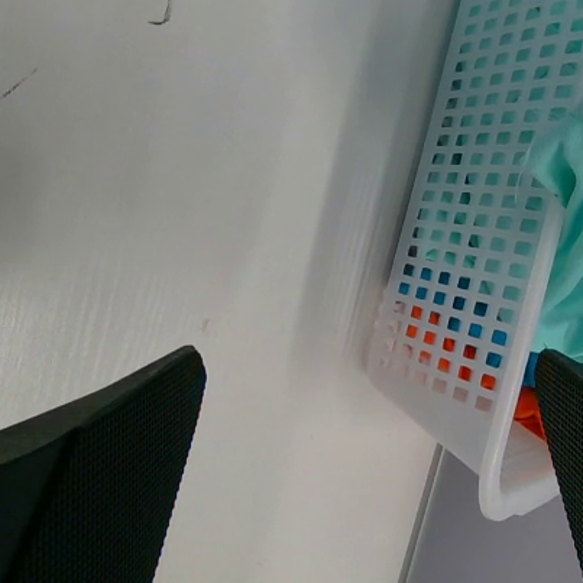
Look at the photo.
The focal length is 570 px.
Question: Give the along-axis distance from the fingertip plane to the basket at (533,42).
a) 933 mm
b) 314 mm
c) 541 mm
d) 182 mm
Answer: d

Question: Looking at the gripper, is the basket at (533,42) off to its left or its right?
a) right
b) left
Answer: a

